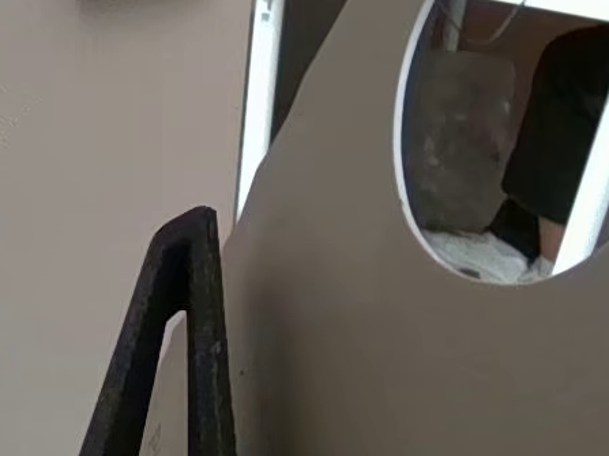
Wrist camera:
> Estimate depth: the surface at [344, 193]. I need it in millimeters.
121 mm
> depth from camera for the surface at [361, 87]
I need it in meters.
0.129 m
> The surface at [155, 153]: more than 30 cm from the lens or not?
yep
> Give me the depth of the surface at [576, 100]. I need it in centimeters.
147.5 cm
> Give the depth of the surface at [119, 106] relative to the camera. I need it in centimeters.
35.3 cm
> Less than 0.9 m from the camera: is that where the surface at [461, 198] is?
nope
